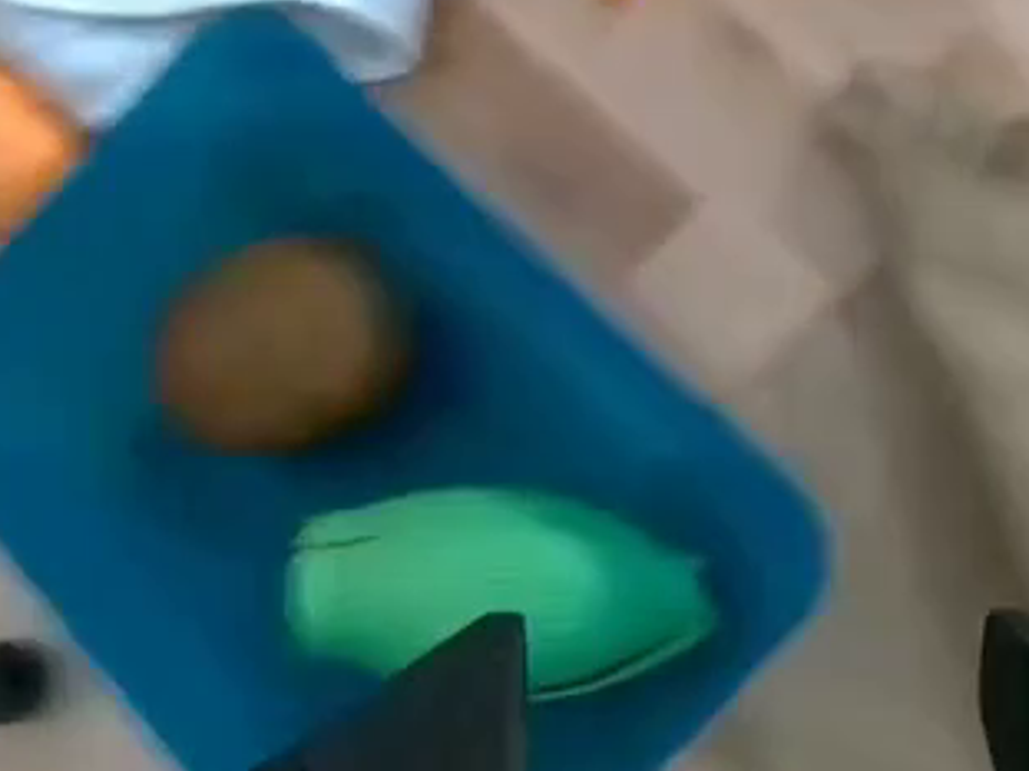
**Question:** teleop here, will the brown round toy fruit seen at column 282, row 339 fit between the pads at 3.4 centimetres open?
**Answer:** No.

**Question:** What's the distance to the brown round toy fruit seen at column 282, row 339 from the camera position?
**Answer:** 24.4 centimetres.

